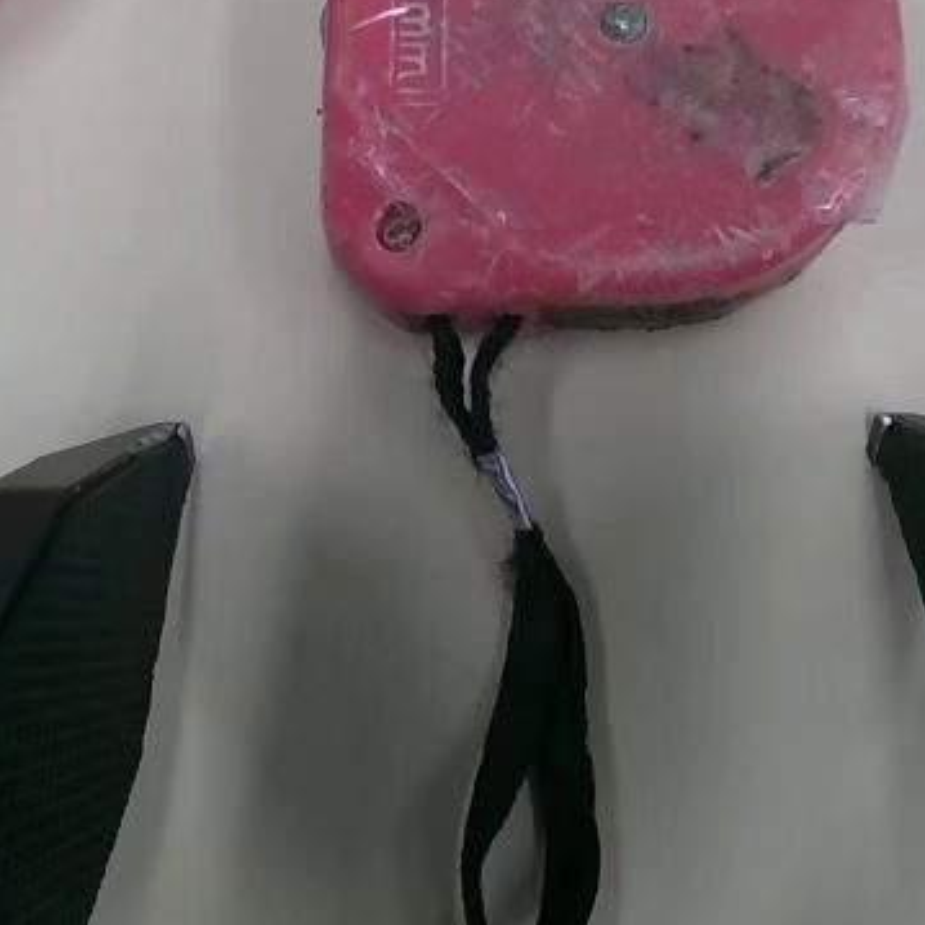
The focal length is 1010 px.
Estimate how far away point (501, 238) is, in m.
0.09
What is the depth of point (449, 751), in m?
0.09
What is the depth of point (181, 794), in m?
0.10
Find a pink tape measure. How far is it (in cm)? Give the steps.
Position in the image: (596, 60)
Edges: (325, 54), (903, 54)
Apparent size = 903 − 325 = 578 px
Physical size ≈ 5.3 cm
Distance = focal length × physical size ÷ apparent size = 1010 × 5.3 ÷ 578 = 9.3 cm
